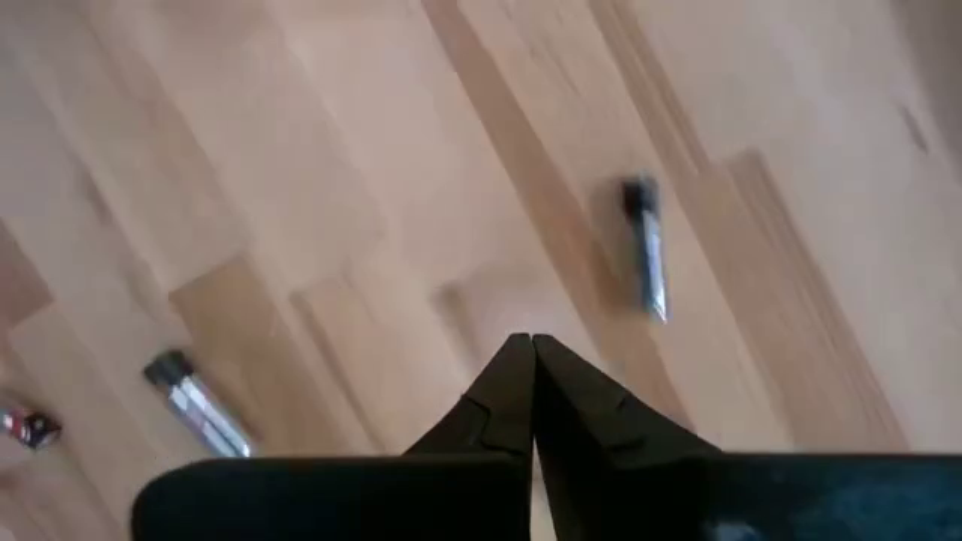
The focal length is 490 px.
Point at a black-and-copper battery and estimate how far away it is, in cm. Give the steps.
Location: (169, 373)
Endpoints: (185, 421), (214, 397)
Span in pixels = √((214 - 185)² + (421 - 397)²) = 38 px
True span ≈ 1.5 cm
Distance = focal length · true span / span in pixels = 490 · 1.5 / 38 = 19.3 cm
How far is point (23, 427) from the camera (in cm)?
19.9
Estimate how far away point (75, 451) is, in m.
0.202
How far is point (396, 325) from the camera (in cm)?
17.6
